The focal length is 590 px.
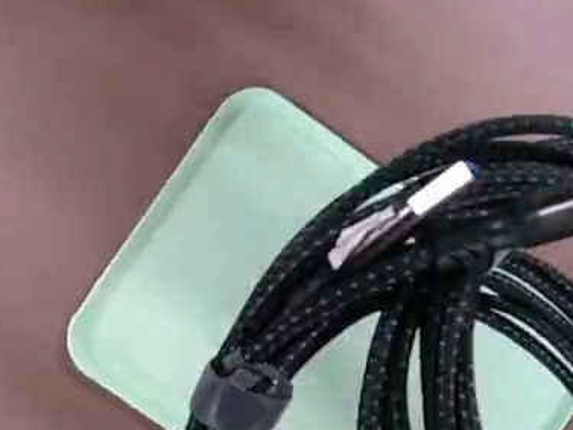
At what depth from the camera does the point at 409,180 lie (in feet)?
0.454

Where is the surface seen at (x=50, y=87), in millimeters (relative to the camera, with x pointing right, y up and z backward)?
(-186, 100, -463)

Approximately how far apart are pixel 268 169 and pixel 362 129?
8.3cm

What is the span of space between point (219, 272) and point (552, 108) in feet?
0.996

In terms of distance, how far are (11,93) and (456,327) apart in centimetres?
43.4

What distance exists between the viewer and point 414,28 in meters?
0.498

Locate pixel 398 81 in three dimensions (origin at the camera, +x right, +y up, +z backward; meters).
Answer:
(0.090, 0.106, -0.494)

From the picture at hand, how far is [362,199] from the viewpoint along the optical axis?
132 millimetres

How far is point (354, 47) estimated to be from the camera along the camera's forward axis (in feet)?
1.612

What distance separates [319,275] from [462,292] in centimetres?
3.1

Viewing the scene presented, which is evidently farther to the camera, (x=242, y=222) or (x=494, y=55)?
(x=494, y=55)

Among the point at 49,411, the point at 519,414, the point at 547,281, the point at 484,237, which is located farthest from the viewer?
the point at 519,414

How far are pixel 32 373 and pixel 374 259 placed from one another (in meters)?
0.407

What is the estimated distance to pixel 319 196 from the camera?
481 mm

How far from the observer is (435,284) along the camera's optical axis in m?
0.129

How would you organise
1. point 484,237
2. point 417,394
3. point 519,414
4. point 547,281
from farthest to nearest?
point 519,414 → point 417,394 → point 547,281 → point 484,237

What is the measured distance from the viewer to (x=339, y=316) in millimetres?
128

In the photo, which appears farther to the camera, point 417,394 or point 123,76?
point 123,76

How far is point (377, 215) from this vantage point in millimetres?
126

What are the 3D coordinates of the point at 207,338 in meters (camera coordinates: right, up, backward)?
(-0.064, -0.099, -0.464)

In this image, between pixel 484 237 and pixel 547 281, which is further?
pixel 547 281

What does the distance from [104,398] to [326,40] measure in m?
0.338

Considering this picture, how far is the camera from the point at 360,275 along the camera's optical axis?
12.6 centimetres
